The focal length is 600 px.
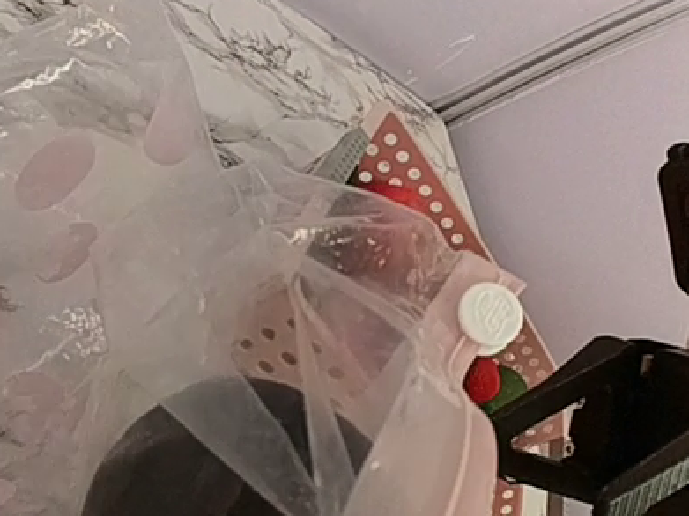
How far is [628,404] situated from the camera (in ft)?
0.671

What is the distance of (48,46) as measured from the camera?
0.904ft

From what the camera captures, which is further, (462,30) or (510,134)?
(510,134)

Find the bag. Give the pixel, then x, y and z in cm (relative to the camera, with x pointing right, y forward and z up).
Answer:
[6, 273], at (-13.8, 21.7, -0.4)

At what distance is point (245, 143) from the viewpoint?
0.388 meters

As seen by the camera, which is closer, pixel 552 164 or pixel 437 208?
pixel 437 208

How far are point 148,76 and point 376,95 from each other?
0.319 m

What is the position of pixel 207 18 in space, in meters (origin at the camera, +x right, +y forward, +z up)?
(-0.101, 0.405, 0.175)

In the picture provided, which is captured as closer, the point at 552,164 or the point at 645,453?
the point at 645,453

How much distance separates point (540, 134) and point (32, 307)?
65.4cm

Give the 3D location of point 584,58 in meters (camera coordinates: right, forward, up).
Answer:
(0.304, 0.695, 0.260)

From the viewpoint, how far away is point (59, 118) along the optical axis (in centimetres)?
26.7

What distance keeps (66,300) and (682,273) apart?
9.69 inches

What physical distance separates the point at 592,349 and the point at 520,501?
245mm

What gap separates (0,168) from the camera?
0.231 metres

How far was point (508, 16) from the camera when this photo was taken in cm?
63.9

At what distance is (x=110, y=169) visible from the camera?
0.931 feet

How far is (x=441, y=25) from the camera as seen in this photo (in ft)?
2.084
